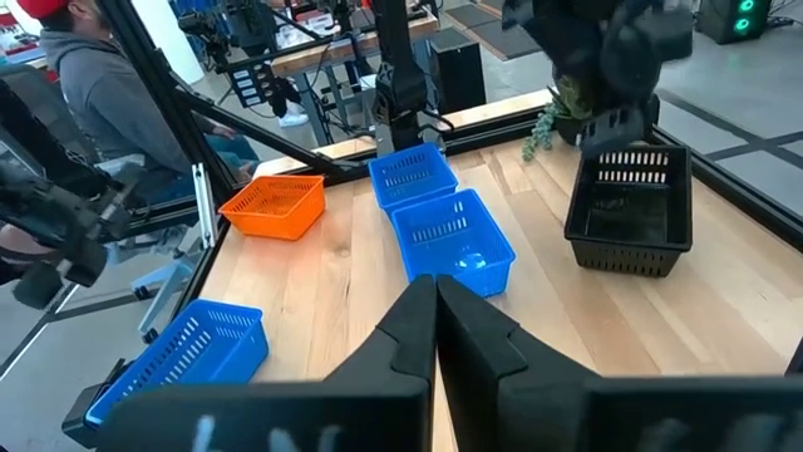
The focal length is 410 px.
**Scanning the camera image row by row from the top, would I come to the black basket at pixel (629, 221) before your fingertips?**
yes

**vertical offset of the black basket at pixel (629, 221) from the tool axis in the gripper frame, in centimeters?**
down 10.7

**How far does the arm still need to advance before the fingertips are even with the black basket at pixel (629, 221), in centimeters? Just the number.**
35.1

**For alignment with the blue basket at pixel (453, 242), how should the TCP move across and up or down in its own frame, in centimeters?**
right 6.0 / down 15.9

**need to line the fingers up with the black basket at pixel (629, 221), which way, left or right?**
right

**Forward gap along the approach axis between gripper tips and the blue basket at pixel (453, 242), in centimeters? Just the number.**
41.0

